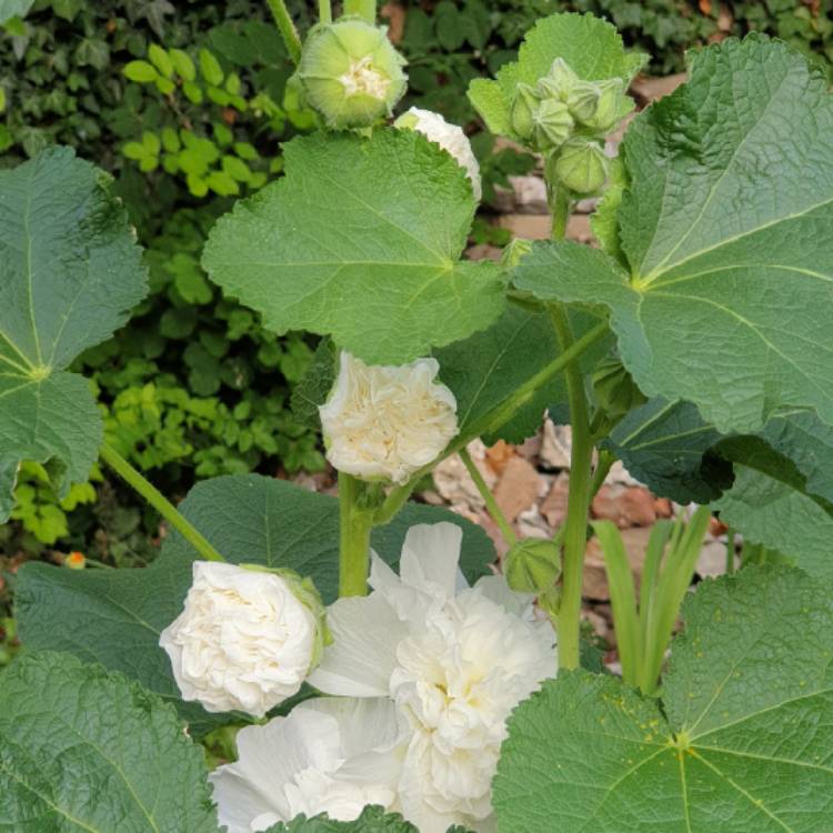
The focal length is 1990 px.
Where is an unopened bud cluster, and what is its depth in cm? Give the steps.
Position in the image: (570, 124)
Opposite edges: (553, 61), (590, 192)
Size in the image = sqrt((590 - 553)**2 + (192 - 61)**2) = 136 px
Actual size ~ 5.2 cm
Distance = focal length * actual size / size in the image = 1990 * 5.2 / 136 = 76.1 cm
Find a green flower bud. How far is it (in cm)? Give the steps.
Position in the image: (351, 73)
Opposite edges: (321, 24), (378, 119)
Size in the image = sqrt((378 - 321)**2 + (119 - 24)**2) = 111 px
Actual size ~ 4.2 cm
Distance = focal length * actual size / size in the image = 1990 * 4.2 / 111 = 75.3 cm
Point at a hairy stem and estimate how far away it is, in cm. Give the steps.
Position in the image: (573, 499)
Opposite edges: (566, 315), (573, 665)
Size in the image = sqrt((573 - 566)**2 + (665 - 315)**2) = 350 px
Actual size ~ 14.1 cm
Distance = focal length * actual size / size in the image = 1990 * 14.1 / 350 = 80.2 cm
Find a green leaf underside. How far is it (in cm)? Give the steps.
Position in the image: (162, 588)
Opposite edges: (22, 634), (479, 528)
Size in the image = sqrt((479 - 22)**2 + (634 - 528)**2) = 469 px
Actual size ~ 23.4 cm
Distance = focal length * actual size / size in the image = 1990 * 23.4 / 469 = 99.3 cm
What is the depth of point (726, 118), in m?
0.757
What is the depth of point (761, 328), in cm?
70.8
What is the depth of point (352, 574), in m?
0.837
